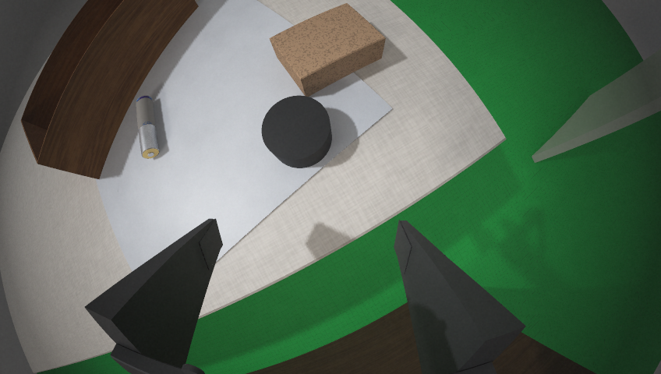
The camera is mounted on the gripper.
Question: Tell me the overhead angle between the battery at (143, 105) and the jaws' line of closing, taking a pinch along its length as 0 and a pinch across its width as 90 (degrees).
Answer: approx. 64 deg

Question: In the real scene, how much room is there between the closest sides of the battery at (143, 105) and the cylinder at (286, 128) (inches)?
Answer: approx. 4.3 inches

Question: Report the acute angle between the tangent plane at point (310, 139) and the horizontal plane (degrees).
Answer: approx. 0 deg

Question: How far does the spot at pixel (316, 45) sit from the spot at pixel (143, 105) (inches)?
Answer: approx. 6.8 inches

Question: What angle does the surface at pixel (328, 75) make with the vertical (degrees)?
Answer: approx. 0 deg

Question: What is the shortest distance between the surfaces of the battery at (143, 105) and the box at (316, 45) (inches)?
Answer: approx. 5.2 inches

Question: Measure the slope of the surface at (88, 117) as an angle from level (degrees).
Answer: approx. 90 deg

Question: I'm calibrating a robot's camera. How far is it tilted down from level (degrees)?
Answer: approx. 81 deg

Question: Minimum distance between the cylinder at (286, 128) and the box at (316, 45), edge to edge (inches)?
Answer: approx. 0.4 inches

